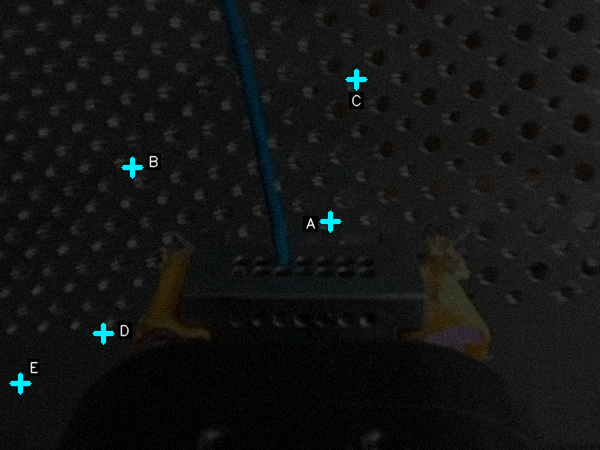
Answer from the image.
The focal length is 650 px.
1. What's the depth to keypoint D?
0.341 m.
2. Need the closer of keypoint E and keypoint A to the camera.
Keypoint A.
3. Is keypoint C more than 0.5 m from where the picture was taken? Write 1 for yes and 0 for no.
0
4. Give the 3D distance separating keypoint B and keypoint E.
0.140 m.
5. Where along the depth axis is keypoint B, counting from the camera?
0.325 m.
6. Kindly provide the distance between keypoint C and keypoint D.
0.183 m.
